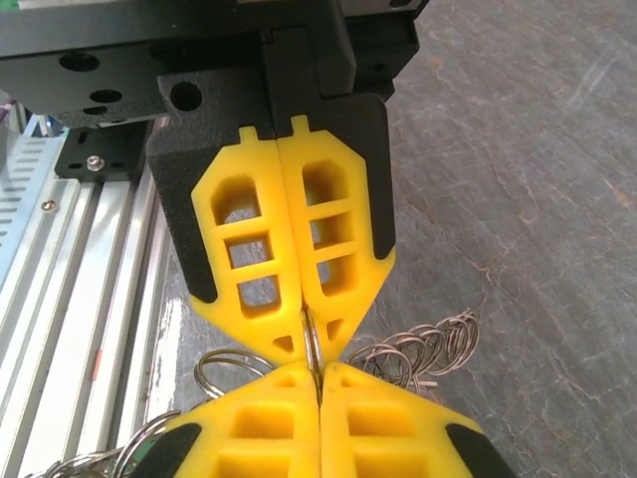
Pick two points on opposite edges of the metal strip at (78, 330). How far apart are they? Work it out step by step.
Real size ≈ 2.9 cm
Edge pixels: (62, 325), (102, 337)
Size in the image = √((102 − 62)² + (337 − 325)²) = 42 px
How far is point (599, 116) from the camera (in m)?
0.41
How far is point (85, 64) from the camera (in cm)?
7.8
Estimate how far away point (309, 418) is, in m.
0.07
